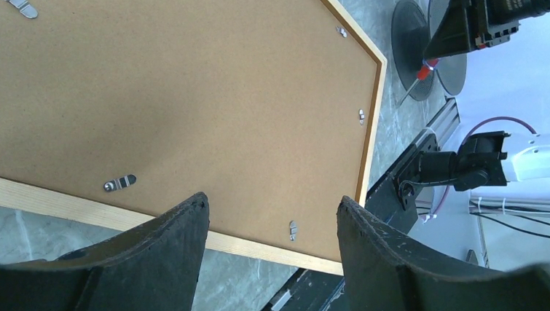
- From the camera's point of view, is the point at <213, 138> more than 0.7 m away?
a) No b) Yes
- a
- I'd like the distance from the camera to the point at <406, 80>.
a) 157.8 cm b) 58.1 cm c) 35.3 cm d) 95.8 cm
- b
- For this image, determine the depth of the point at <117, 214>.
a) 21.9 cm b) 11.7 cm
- a
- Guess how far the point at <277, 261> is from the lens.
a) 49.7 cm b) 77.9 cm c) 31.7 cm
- c
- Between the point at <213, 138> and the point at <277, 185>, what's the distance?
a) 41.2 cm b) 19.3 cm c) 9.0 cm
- c
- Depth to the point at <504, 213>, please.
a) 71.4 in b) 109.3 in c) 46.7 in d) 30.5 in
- d
